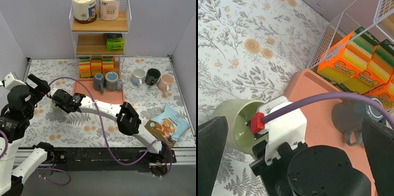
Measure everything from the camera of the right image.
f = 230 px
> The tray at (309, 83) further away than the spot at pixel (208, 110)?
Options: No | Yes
Yes
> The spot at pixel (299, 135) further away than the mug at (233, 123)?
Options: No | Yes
No
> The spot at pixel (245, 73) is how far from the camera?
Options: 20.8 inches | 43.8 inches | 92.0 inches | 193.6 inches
20.8 inches
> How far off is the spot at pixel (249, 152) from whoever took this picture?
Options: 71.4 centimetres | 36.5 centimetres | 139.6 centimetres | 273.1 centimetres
36.5 centimetres
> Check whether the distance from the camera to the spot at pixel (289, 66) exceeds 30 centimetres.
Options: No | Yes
Yes
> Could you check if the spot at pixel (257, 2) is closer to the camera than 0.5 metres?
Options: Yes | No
No
